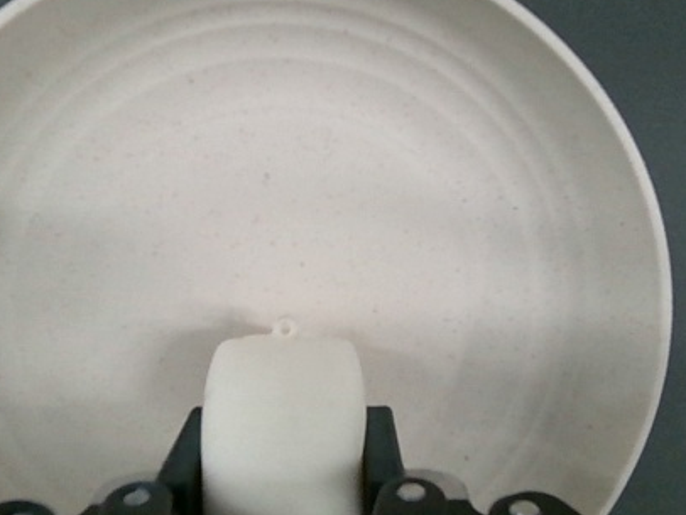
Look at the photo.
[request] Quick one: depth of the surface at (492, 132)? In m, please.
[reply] 0.167 m.
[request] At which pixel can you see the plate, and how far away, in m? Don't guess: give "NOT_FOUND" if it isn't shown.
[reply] (43, 235), 0.168 m
